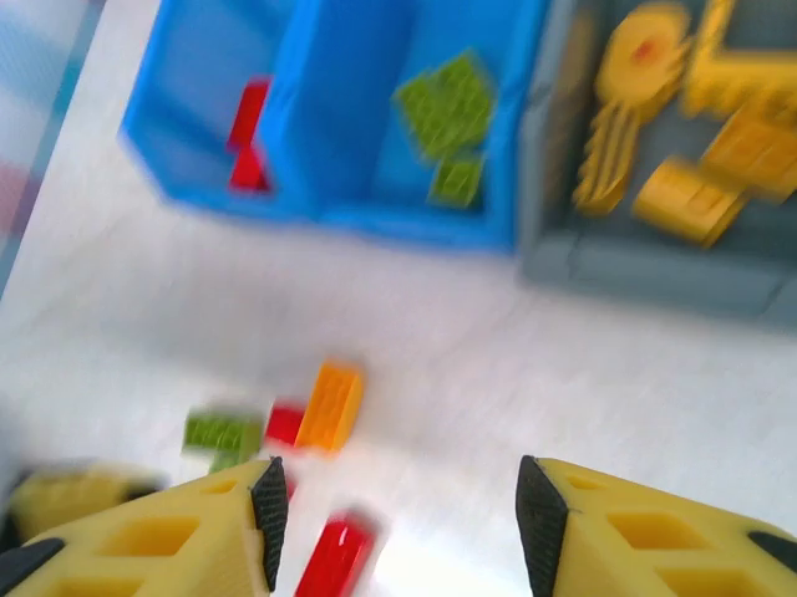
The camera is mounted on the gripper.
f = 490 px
Q1. Distance from the grey bin near <615, 255> to the small yellow-orange plastic brick near <336, 398>?
A1. 208 mm

Q2. To pick up the yellow lego near <679, 199>, how wide is it across?
A2. 48 mm

Q3. Would you mind estimating how wide the small yellow-orange plastic brick near <336, 398> is?
A3. 35 mm

Q4. Estimate the distance between the camera and the grey bin.
A4. 252 mm

Q5. Is it the small yellow-orange plastic brick near <336, 398> or the yellow lego near <679, 199> that's closer to the camera?
A5. the yellow lego

Q6. What is the true length of the small yellow-orange plastic brick near <336, 398>, not its size in pixels?
A6. 63 mm

